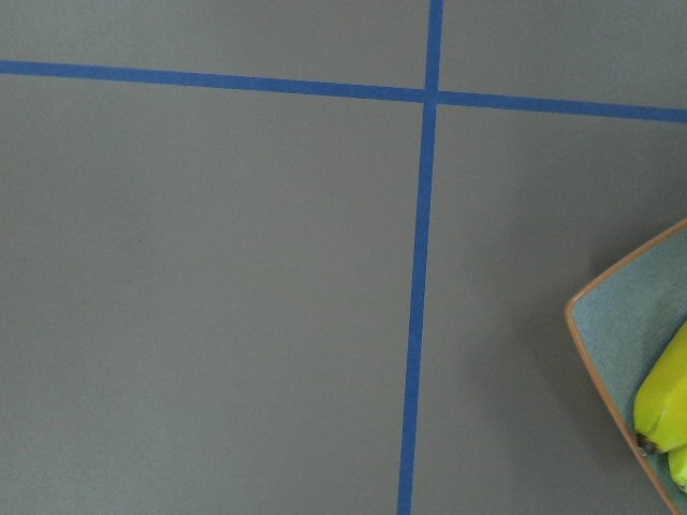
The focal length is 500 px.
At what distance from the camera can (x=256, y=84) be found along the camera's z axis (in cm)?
37.4

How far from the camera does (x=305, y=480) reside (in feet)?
1.21

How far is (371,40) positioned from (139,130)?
187 millimetres

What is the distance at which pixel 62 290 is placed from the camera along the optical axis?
0.37 metres

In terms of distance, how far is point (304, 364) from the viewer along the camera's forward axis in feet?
1.21

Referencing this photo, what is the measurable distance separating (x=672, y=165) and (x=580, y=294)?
152 mm

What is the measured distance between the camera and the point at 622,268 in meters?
0.31

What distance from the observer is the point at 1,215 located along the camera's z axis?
0.37m

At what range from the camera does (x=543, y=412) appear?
0.37 meters

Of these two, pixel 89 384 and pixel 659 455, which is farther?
pixel 89 384

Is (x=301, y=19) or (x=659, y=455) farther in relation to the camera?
(x=301, y=19)

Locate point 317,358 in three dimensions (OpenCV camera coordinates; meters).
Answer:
(-0.020, 0.074, 0.370)

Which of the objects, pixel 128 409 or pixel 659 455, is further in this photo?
pixel 128 409

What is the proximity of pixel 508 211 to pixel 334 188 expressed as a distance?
13.1 cm

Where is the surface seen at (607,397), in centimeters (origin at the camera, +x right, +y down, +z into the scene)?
(16.5, 8.6, 31.1)

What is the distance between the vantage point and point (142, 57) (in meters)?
0.37

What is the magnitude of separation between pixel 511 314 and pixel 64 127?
36.2 cm
